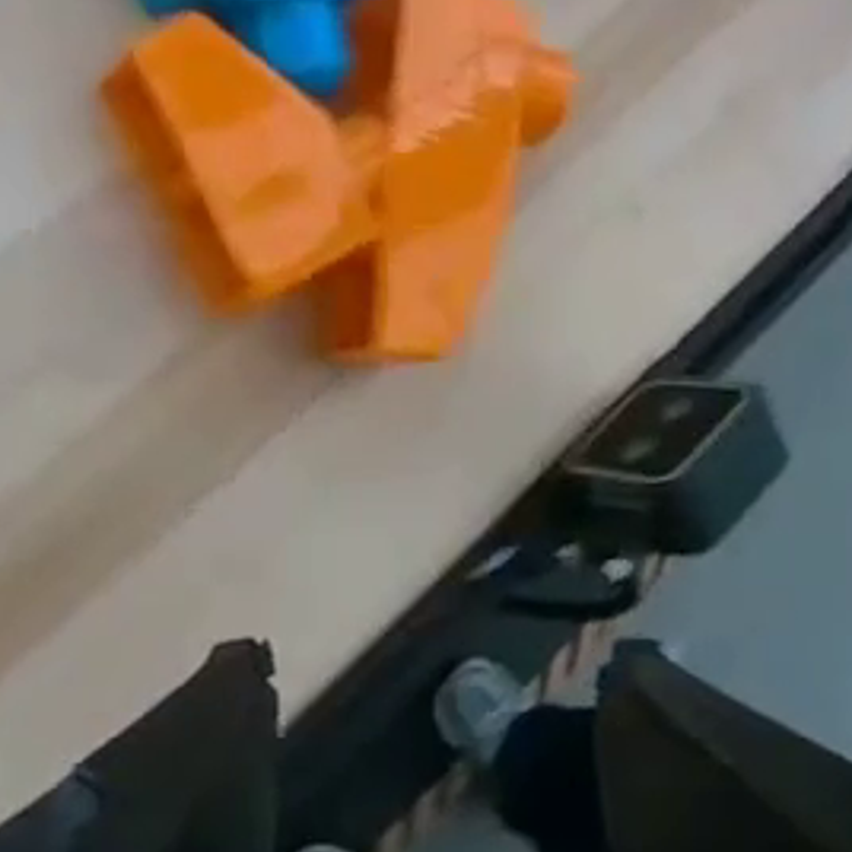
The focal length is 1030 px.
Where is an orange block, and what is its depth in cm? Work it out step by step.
Pixel: (354, 208)
Edge pixels: (131, 49), (506, 222)
Span in the image = sqrt((506 - 131)^2 + (222 - 49)^2) = 413 px
Real span ≈ 10.0 cm
Distance from the camera = focal length * real span / span in the image = 1030 * 10.0 / 413 = 24.9 cm
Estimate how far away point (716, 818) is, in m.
0.07
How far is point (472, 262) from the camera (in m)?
0.26
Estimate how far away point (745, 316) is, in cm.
34.6
